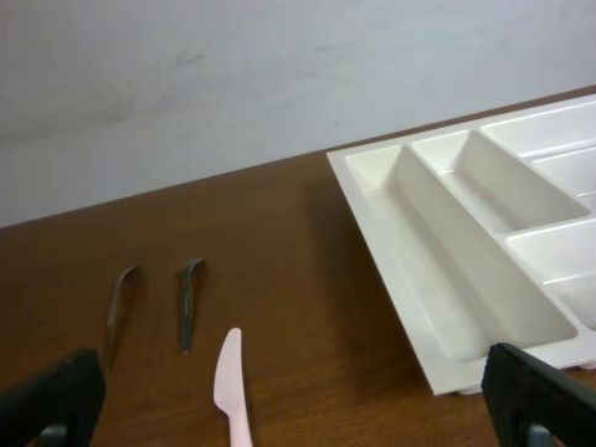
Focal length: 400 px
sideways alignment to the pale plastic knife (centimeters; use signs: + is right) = -4.9
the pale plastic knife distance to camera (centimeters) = 29.0
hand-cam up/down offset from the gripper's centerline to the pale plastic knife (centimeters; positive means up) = -16.2
